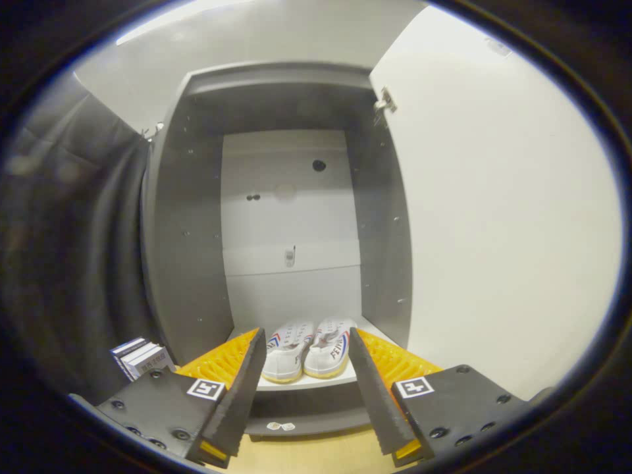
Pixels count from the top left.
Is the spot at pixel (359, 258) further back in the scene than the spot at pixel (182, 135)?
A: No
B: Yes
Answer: B
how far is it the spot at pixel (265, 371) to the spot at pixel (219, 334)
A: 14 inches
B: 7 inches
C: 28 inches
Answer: B
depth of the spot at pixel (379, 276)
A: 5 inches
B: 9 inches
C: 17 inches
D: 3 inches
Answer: C
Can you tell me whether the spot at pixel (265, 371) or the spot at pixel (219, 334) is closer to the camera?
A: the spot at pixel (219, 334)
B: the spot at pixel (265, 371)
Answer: B
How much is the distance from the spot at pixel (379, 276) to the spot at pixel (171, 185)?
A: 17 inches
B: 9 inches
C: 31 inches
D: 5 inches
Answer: A
